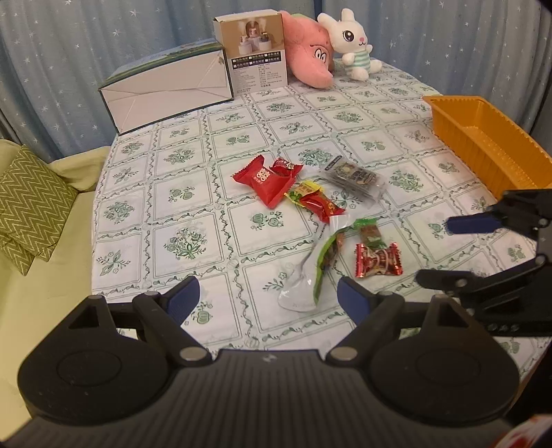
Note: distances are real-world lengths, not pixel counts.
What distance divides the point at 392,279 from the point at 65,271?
0.95 metres

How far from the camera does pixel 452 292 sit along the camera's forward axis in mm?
145

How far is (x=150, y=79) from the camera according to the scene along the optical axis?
0.43m

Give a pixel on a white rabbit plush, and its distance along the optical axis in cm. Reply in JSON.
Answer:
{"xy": [352, 45], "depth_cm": 47.7}

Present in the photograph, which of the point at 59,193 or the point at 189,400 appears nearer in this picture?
the point at 189,400

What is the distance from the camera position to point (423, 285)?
17.4 cm

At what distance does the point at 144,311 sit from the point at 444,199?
1.188 ft

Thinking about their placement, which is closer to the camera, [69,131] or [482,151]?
[482,151]

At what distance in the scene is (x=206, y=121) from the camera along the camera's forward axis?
1.532 feet

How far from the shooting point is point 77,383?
1.53 inches

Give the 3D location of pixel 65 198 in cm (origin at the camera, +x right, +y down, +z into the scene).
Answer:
(-85.5, -8.3, 83.7)

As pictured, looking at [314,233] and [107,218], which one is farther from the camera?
[107,218]

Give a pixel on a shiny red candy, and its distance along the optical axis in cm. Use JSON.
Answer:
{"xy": [378, 264], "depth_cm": 23.9}

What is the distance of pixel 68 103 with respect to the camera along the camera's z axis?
75.0 centimetres

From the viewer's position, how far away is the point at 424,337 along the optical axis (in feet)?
0.20

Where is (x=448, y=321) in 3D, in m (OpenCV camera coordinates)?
(0.067, 0.039, 0.073)

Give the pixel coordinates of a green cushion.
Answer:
(31, 203)

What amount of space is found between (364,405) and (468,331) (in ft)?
0.15

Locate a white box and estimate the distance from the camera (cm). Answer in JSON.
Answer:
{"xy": [166, 93], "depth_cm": 45.8}

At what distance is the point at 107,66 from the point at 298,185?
863 millimetres

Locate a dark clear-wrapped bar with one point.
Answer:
(355,179)

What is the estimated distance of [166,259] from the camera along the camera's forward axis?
0.28 m

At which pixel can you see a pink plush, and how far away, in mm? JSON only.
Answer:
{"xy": [311, 55], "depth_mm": 496}
